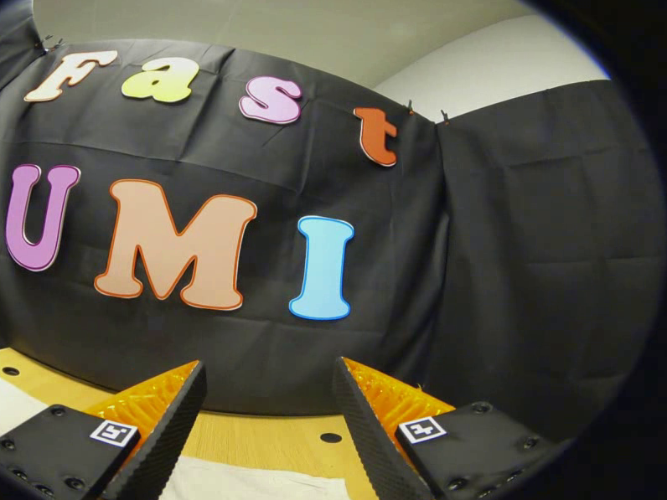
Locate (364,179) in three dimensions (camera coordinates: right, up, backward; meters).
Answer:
(0.113, 0.264, -0.870)

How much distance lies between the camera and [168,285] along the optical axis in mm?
536

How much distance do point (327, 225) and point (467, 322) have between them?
2.096 feet

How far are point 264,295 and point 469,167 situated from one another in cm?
104.9

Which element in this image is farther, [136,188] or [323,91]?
[323,91]

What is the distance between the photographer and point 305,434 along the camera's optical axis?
0.539 m

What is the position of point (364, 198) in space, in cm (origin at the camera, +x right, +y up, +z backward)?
(10.6, 18.7, -84.8)

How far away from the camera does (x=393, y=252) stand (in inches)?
33.70

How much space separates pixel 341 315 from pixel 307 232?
0.903ft

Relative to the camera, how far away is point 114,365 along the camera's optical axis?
0.448 m

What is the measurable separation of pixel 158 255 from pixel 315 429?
2.167 ft

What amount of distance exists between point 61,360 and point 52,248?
357mm

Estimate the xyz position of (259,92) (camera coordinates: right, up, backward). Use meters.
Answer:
(-0.206, 0.581, -0.706)

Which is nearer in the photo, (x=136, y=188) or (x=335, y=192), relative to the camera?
(x=136, y=188)

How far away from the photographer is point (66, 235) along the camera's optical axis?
398mm

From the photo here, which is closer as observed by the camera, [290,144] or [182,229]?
[182,229]

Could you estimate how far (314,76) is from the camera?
84.2 centimetres

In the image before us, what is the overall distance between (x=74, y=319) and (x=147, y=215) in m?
0.364

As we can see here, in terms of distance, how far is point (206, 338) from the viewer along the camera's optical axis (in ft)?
1.864

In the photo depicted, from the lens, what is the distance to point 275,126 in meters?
0.716

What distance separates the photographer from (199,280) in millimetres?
573
